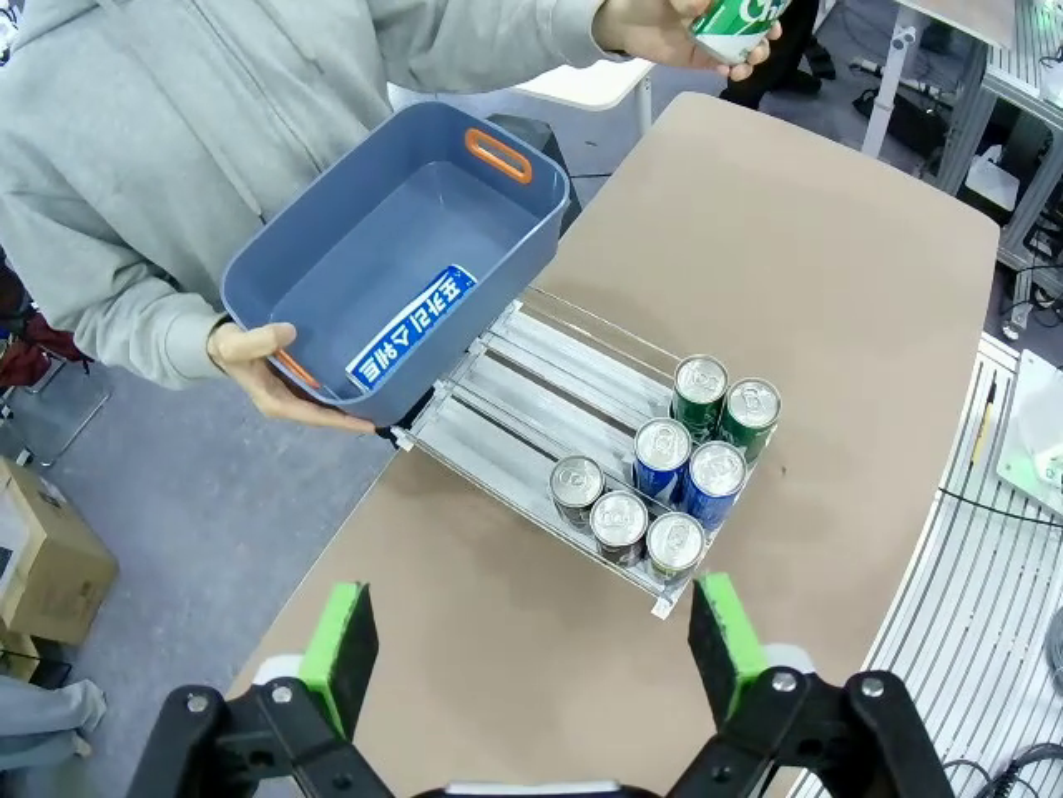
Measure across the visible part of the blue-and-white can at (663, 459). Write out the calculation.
True size ≈ 4.8 cm
Opposite edges: (634, 451), (685, 466)
Apparent size = sqrt((685 - 634)^2 + (466 - 451)^2) = 53 px
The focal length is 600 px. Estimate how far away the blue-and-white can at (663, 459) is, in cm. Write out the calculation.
Distance = focal length * true size / apparent size = 600 * 4.8 / 53 = 54.3 cm
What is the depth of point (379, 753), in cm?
57.3
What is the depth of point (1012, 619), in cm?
60.8
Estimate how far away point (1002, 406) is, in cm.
73.9
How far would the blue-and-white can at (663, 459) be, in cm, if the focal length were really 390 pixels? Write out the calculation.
Distance = focal length * true size / apparent size = 390 * 4.8 / 53 = 35.3 cm
